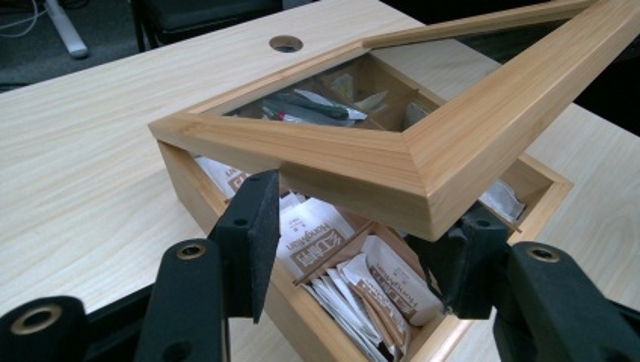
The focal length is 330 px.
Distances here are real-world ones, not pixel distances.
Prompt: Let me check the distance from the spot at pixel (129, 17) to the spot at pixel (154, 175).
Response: About 70.7 inches

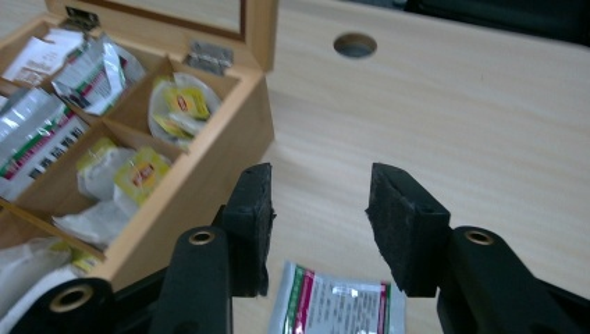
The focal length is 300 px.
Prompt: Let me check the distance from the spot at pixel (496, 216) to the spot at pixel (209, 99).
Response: About 9.2 inches

